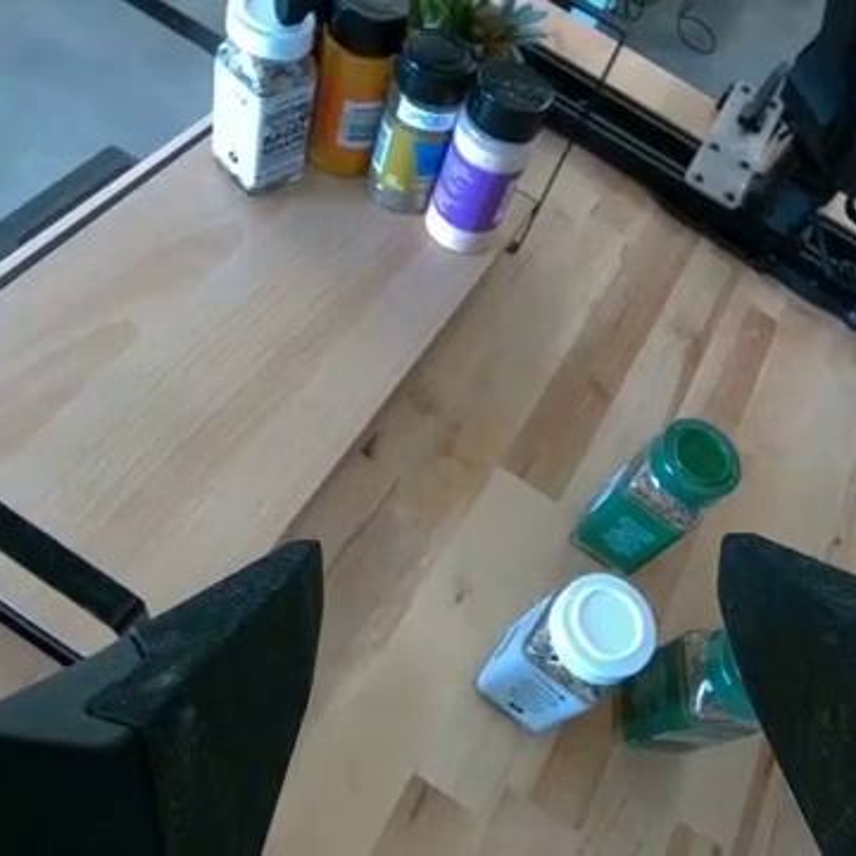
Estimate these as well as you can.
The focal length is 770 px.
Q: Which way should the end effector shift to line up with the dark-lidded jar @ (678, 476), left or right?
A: right
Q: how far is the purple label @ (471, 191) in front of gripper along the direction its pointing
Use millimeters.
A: 382 mm
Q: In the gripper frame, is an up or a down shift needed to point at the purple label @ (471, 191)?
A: up
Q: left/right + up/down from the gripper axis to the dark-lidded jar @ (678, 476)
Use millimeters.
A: right by 105 mm; down by 93 mm
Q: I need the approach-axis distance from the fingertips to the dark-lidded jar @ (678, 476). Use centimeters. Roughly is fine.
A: 25 cm
